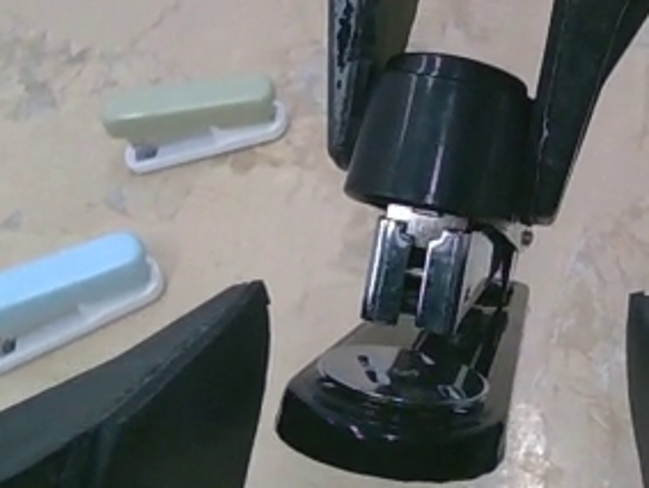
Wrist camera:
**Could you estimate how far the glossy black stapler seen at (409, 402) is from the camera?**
I'd estimate 0.138 metres.

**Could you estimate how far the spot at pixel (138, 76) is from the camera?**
I'd estimate 0.666 metres.

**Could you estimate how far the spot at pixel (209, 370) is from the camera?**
I'd estimate 0.123 metres.

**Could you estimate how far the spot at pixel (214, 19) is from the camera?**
I'd estimate 0.683 metres.

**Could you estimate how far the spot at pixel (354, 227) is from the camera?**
I'd estimate 0.519 metres.

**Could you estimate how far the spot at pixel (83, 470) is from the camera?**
I'd estimate 0.089 metres.

